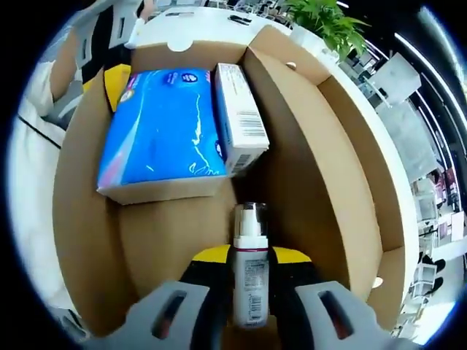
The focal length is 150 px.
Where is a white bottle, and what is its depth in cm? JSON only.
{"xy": [250, 240], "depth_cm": 11.0}
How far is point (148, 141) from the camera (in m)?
0.086
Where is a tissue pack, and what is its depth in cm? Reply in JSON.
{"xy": [161, 147], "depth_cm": 8.9}
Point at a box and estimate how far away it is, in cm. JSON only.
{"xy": [245, 141], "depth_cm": 10.3}
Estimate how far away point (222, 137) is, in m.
0.116
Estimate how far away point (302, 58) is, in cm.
15.9
